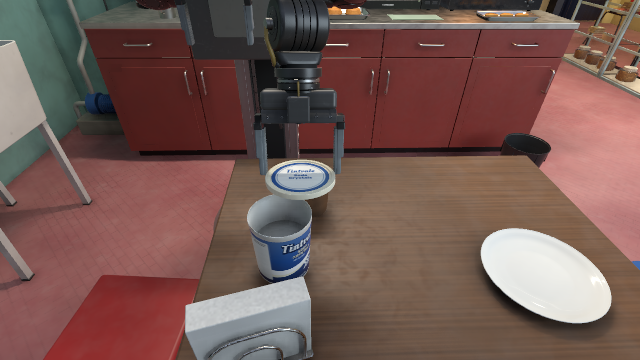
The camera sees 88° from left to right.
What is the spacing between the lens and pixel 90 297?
0.878 m

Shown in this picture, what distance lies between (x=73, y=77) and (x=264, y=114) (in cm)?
280.1

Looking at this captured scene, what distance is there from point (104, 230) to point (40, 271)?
298mm

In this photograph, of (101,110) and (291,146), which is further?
(101,110)

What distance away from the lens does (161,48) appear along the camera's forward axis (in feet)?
5.838

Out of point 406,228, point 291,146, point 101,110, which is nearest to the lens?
point 406,228

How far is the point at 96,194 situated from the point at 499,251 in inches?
81.91

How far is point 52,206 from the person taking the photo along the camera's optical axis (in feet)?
6.019

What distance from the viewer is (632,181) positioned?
2069 millimetres

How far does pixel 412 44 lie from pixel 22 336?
216.9 cm

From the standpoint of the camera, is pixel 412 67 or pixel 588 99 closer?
pixel 412 67

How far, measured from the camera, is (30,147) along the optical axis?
2154mm

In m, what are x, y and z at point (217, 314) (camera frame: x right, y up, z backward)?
(-0.120, -0.158, -0.391)

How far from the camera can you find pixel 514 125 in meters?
2.135

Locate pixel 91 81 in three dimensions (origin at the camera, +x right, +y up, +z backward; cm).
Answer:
(-175.2, 75.5, -255.1)

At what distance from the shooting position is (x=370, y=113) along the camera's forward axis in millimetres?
2051

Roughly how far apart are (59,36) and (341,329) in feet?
9.542

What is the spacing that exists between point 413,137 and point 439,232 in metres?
1.574

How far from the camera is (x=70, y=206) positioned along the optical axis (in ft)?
6.024

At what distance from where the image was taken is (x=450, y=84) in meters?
1.955

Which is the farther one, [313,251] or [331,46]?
[331,46]

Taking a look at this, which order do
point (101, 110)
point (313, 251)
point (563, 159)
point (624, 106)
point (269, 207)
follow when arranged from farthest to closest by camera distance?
point (624, 106)
point (101, 110)
point (563, 159)
point (313, 251)
point (269, 207)

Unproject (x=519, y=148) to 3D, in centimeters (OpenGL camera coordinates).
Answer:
(122.5, 19.3, -204.3)
